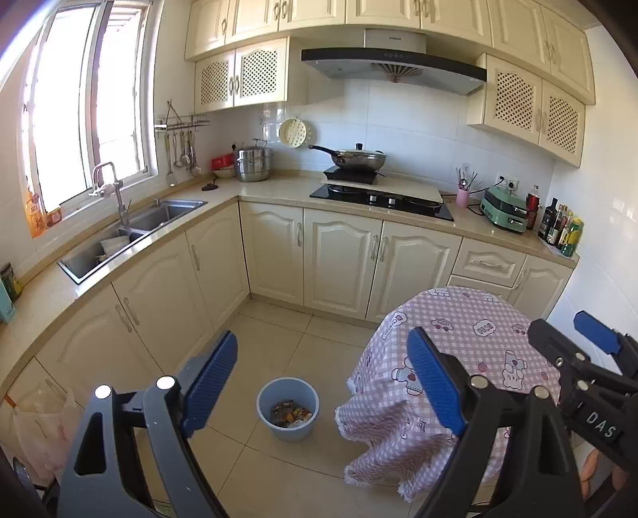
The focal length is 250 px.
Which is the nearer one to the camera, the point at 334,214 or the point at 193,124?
the point at 334,214

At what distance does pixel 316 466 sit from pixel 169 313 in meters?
0.950

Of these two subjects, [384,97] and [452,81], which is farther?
[384,97]

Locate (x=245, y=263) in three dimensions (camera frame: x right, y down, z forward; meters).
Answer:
(-0.496, -0.015, 1.563)

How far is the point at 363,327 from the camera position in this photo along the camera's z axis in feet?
5.102

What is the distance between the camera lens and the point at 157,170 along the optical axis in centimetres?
124.2

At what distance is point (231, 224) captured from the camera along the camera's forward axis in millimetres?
1310

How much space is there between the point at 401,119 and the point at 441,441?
163.5 centimetres

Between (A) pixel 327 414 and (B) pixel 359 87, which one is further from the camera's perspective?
(B) pixel 359 87

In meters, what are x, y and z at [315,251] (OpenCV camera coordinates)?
(-0.033, -0.079, 1.351)

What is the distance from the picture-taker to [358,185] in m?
1.200

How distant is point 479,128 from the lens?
3.603ft

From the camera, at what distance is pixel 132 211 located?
111.3cm

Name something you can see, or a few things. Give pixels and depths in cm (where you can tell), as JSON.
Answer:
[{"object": "pink checked cloth", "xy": [485, 352], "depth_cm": 52.0}, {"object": "light blue trash bin", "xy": [288, 408], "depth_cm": 99.6}, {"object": "hob", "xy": [379, 197], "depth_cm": 120.3}, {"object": "sink", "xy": [131, 236]}, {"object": "thin plastic bag", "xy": [39, 422]}]

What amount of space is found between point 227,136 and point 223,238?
1.039 meters

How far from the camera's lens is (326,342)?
57.13 inches

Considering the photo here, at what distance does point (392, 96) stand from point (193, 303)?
5.564 ft

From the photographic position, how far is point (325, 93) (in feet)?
4.462
